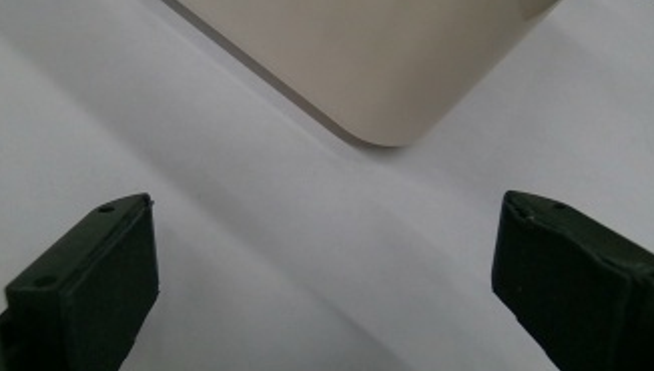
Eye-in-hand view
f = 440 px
(1) From this vantage point, how far off is pixel (640,155) (mm)?
Solution: 239 mm
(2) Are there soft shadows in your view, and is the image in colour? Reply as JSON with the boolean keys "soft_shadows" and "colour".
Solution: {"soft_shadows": true, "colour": true}
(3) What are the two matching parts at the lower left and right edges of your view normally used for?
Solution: Gripping and holding objects
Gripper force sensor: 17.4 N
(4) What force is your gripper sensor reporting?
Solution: My gripper force sensor reads 17.4 N.
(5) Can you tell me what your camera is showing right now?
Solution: I see a smooth beige object with a rounded corner at the top of the view, resting on a pale surface, with two dark gripper fingers at the lower left and right.
